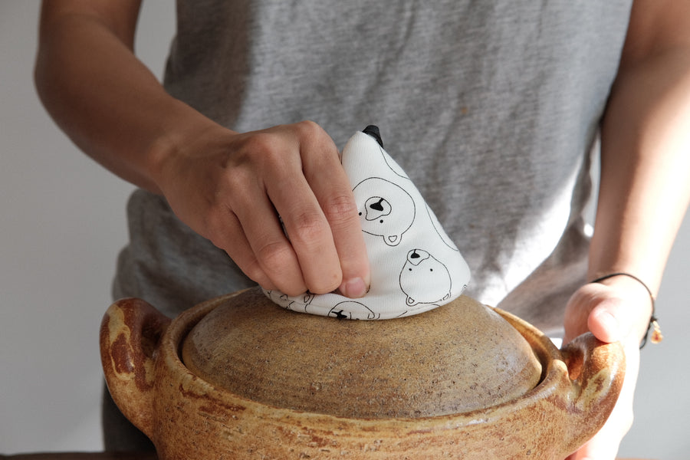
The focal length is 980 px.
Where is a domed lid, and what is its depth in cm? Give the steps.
Position in the image: (363, 359)
Edge pixels: (182, 350), (540, 369)
Size in pixels = √((540 - 182)² + (369 - 350)²) = 359 px
Real size ≈ 17.3 cm
Depth = focal length × real size / size in pixels = 980 × 17.3 / 359 = 47.2 cm
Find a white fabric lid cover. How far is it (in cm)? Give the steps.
Position in the image: (391, 244)
Edge pixels: (374, 126), (394, 317)
Size in pixels = √((394 - 374)² + (317 - 126)²) = 192 px
Real size ≈ 9.8 cm
Depth = focal length × real size / size in pixels = 980 × 9.8 / 192 = 50.0 cm
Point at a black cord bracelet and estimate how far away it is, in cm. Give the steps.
Position in the image: (652, 320)
Edge pixels: (617, 272), (662, 340)
Size in pixels = √((662 - 617)² + (340 - 272)²) = 82 px
Real size ≈ 5.4 cm
Depth = focal length × real size / size in pixels = 980 × 5.4 / 82 = 64.5 cm
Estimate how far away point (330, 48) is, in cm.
70.9
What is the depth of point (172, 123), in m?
0.556
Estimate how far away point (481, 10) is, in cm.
70.4
